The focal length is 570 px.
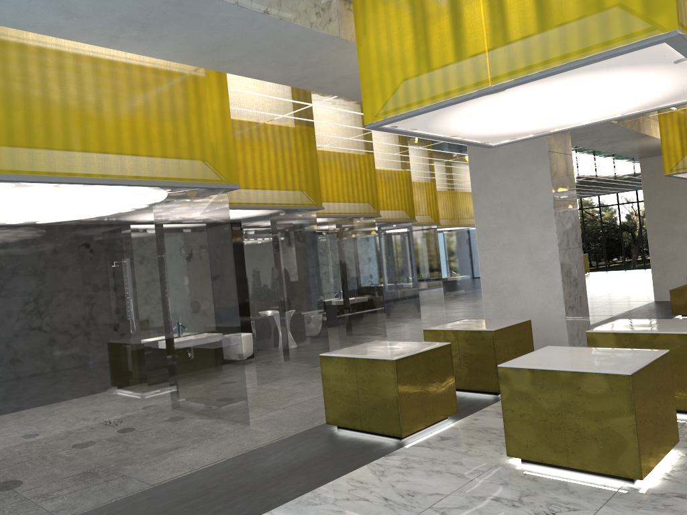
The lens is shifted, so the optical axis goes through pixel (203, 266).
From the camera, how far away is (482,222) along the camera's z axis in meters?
12.6

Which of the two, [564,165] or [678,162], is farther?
[678,162]

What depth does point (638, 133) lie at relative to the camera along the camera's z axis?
16.0 metres

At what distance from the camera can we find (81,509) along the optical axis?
645 cm

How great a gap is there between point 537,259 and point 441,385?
5223mm

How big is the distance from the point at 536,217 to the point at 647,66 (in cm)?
670

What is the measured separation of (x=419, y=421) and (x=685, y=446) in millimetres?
2920

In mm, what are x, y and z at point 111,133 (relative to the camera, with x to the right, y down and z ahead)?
(-1275, -1832, 7918)

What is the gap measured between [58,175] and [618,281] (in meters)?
35.6

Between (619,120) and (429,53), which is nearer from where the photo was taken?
(429,53)

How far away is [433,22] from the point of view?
634 cm

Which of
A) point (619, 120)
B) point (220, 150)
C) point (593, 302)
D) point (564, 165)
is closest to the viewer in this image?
point (220, 150)

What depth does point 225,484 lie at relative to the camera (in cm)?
681

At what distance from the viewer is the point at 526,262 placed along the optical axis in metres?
12.0

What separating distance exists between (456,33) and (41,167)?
16.5 feet

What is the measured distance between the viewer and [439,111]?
262 inches

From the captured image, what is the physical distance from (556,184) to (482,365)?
15.1 feet

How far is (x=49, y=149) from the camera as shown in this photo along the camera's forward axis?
288 inches

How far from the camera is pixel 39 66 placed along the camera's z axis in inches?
288

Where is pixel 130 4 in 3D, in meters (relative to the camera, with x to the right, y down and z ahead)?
(-0.75, -2.71, 5.92)

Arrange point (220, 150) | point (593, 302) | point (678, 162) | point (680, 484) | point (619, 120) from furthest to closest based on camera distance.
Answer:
point (593, 302) > point (678, 162) > point (619, 120) > point (220, 150) > point (680, 484)

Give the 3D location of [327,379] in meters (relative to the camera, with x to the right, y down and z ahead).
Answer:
(1.83, 1.70, 8.57)

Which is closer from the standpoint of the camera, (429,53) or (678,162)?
(429,53)
